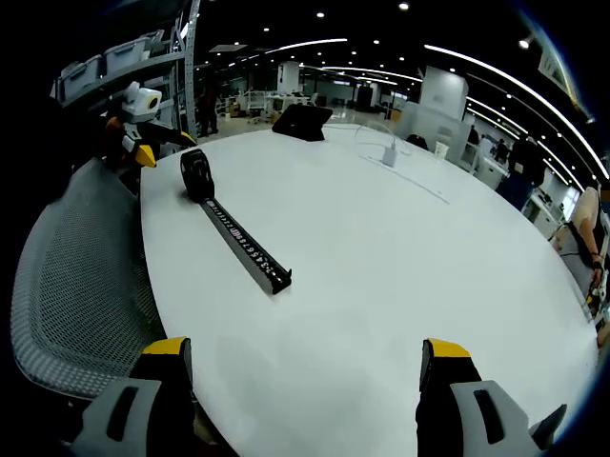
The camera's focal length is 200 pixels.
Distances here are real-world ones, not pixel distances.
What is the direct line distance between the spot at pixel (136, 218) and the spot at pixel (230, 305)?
The distance is about 31.9cm.
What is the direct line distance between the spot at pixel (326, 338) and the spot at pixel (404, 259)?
The distance is about 15.6cm.
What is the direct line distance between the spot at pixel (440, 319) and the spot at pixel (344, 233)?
The distance is about 17.5cm.
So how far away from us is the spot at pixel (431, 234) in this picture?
Around 30.0cm.
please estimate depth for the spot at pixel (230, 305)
19.1cm or so.
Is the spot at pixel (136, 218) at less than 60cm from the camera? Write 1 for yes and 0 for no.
1
